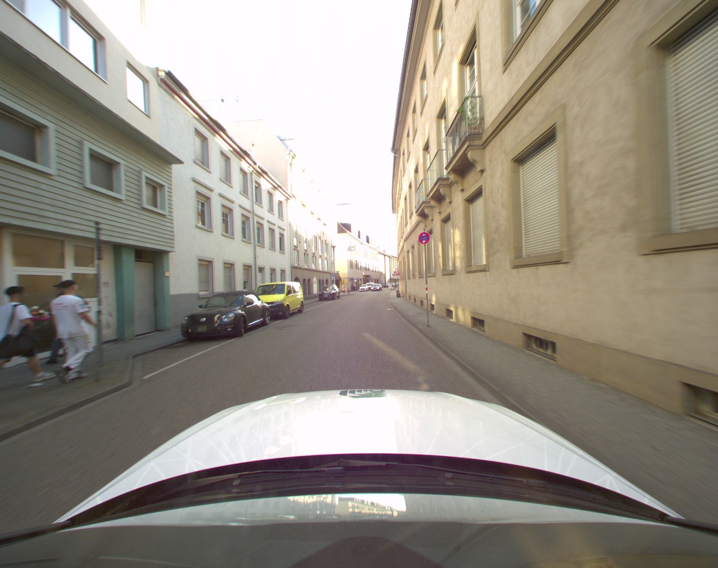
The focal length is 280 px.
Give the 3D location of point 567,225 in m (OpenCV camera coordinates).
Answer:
(3.24, -0.89, 4.36)

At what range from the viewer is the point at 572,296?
4.34 meters

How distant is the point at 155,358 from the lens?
22.0 ft

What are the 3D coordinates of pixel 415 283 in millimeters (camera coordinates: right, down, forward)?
(3769, -24, 18697)

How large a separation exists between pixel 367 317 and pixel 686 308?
11026mm

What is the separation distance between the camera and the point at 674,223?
3045 mm

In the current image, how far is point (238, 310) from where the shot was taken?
9139 mm

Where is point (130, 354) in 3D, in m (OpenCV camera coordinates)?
(-5.85, 1.78, 7.15)

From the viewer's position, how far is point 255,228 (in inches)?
748

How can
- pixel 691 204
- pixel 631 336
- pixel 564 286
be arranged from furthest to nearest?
pixel 564 286 > pixel 631 336 > pixel 691 204

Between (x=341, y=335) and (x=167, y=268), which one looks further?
(x=167, y=268)

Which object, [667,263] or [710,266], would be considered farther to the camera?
[667,263]

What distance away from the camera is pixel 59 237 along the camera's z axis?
22.9 ft

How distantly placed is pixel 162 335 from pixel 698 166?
13.1 meters

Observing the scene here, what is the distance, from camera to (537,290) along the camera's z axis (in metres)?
5.22

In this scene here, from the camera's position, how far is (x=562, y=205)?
14.6 ft

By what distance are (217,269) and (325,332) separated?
8274 mm

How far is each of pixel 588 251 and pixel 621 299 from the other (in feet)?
2.65

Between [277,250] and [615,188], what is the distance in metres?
21.8

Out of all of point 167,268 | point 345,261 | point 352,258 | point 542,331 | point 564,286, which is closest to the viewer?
point 564,286

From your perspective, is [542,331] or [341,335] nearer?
[542,331]

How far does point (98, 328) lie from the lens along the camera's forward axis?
192 inches

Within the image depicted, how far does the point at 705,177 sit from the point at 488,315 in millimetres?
4902
